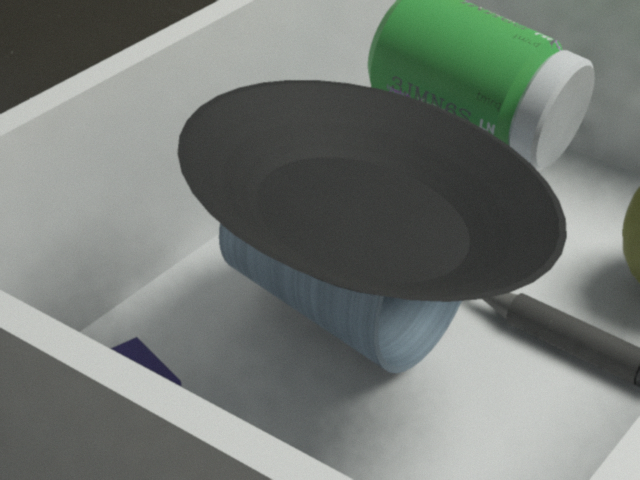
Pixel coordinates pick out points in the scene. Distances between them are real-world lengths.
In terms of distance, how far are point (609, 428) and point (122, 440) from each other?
23.2cm

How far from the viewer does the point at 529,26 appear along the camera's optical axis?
0.695 meters

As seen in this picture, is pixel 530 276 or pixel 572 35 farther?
pixel 572 35

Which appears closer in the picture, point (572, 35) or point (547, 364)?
point (547, 364)

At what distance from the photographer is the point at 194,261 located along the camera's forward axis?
2.073 ft

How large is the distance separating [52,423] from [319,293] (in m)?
0.155

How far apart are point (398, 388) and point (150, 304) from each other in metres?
0.130

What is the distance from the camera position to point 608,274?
2.039ft

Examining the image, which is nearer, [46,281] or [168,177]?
[46,281]

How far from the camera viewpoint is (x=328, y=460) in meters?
0.519

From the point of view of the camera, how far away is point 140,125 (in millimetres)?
571

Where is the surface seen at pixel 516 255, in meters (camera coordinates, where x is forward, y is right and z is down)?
(0.478, 0.074, 0.006)

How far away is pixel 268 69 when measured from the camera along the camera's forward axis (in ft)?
2.088

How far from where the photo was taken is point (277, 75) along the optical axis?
2.115ft

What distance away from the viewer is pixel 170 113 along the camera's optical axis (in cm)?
58.5

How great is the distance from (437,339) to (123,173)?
0.161 m

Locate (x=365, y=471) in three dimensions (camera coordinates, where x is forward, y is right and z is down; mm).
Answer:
(514, 18, 94)
